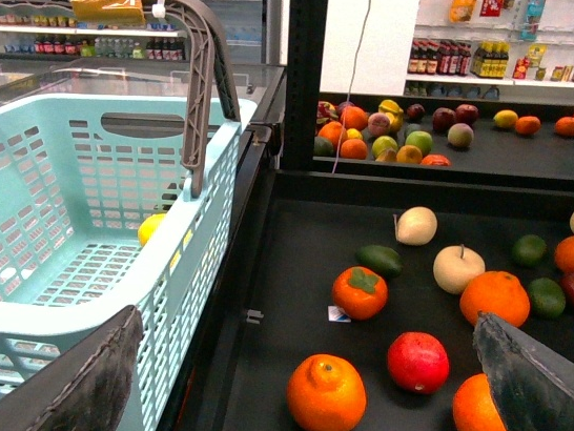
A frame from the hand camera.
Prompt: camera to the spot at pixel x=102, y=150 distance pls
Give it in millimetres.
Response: 504 millimetres

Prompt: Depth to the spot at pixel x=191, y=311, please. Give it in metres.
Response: 0.357 metres

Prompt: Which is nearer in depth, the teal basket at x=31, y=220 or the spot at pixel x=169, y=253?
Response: The spot at pixel x=169, y=253

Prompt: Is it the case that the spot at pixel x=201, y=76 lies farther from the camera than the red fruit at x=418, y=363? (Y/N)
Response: N

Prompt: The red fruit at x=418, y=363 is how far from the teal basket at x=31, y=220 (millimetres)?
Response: 495 millimetres

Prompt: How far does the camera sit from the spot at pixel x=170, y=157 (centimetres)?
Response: 49.9 centimetres

